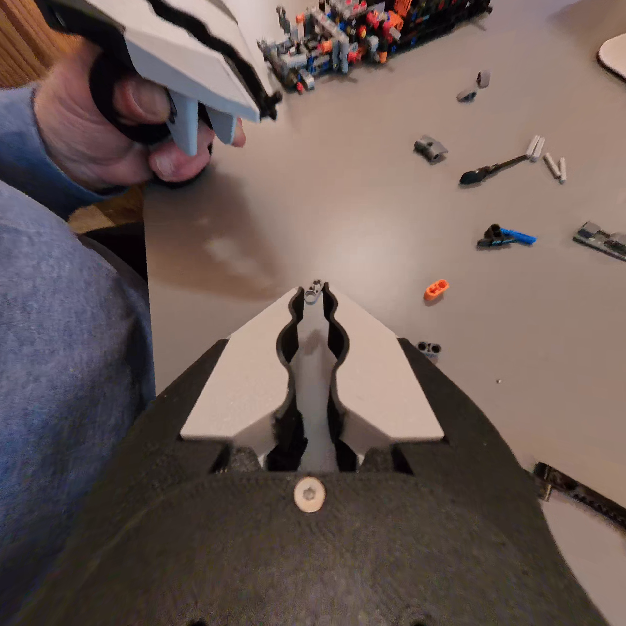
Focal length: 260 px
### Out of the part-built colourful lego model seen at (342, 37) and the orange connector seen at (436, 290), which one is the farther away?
the part-built colourful lego model

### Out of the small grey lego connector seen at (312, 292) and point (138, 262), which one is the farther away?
point (138, 262)

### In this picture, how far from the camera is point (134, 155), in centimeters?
20.9 centimeters

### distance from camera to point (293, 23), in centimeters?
32.9 centimeters

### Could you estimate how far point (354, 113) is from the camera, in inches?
10.1 inches

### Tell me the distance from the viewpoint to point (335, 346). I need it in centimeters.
10.8 centimeters

